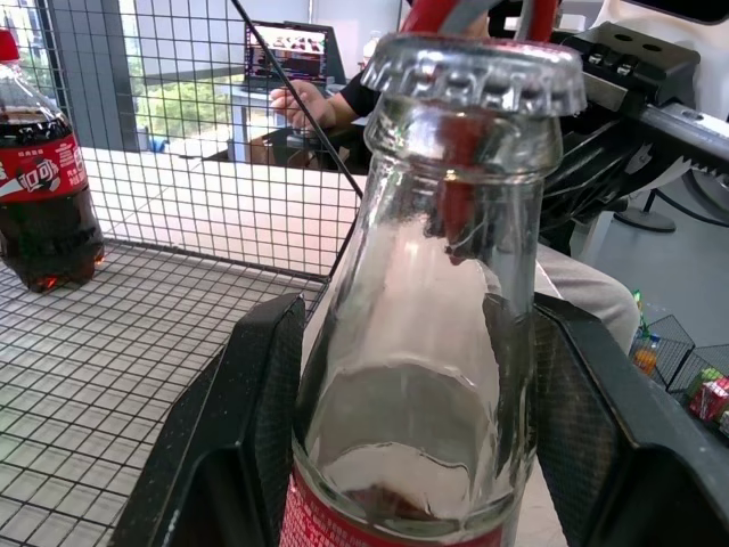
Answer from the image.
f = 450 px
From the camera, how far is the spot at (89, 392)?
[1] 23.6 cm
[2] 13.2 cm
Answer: [1] 23.6 cm
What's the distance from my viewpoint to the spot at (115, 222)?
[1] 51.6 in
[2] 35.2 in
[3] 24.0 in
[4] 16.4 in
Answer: [4] 16.4 in
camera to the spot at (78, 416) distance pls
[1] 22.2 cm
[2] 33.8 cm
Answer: [1] 22.2 cm
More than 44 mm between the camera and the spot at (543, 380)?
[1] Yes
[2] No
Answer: [1] Yes
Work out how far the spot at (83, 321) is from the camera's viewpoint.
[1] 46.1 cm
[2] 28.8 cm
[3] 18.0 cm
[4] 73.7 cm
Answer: [2] 28.8 cm
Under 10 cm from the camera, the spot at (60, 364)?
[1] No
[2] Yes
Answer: [1] No
